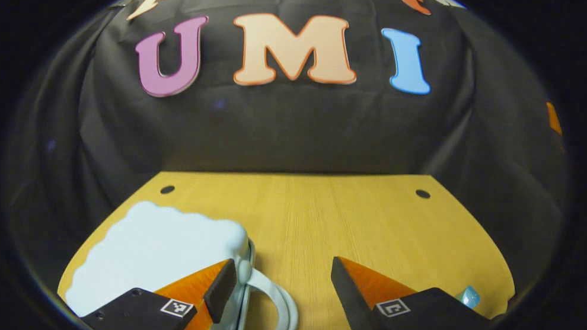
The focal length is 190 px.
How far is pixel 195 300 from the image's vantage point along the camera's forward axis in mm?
65

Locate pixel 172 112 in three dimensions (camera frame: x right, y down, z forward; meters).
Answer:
(-0.334, -0.179, 0.438)

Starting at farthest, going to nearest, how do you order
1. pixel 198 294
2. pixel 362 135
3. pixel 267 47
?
1. pixel 362 135
2. pixel 267 47
3. pixel 198 294

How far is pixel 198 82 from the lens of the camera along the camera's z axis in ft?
1.255

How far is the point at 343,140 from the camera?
1.625 feet

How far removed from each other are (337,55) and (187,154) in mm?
518

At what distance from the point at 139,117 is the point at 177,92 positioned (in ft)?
0.631

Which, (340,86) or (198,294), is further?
(340,86)

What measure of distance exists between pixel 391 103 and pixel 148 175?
2.765 feet

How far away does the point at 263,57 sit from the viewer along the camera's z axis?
35.8cm

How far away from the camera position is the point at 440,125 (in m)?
0.446

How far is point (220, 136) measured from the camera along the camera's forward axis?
19.30 inches

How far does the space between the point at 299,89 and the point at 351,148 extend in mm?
229

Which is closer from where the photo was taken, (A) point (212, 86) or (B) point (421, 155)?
(A) point (212, 86)

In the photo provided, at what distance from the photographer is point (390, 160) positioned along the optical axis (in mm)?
528

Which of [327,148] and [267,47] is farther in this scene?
[327,148]

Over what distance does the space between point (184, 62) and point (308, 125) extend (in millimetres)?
369

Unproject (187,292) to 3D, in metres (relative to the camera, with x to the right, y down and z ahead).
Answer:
(-0.060, 0.080, 0.071)

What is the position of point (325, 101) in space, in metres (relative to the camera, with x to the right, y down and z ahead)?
(0.078, -0.174, 0.429)

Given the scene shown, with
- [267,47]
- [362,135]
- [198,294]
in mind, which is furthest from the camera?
[362,135]

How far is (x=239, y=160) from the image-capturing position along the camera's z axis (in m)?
0.538

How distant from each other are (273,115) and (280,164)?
0.166 metres

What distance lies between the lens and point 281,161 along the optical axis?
53.9 cm
